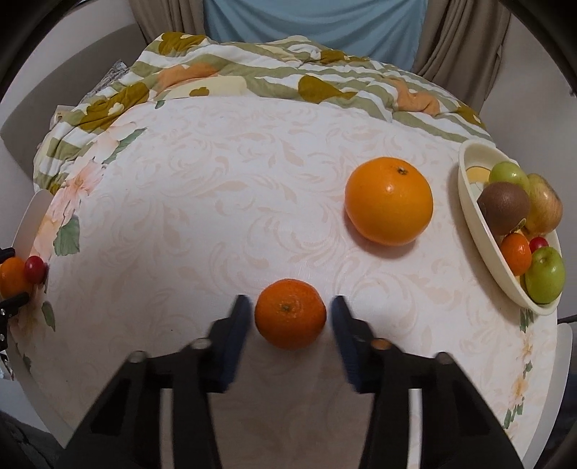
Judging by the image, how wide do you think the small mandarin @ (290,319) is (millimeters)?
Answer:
34
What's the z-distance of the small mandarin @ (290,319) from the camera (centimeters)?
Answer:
9.6
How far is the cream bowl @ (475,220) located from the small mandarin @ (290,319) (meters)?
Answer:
0.151
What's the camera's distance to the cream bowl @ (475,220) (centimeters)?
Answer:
12.1
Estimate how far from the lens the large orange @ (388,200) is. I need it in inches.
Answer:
4.3
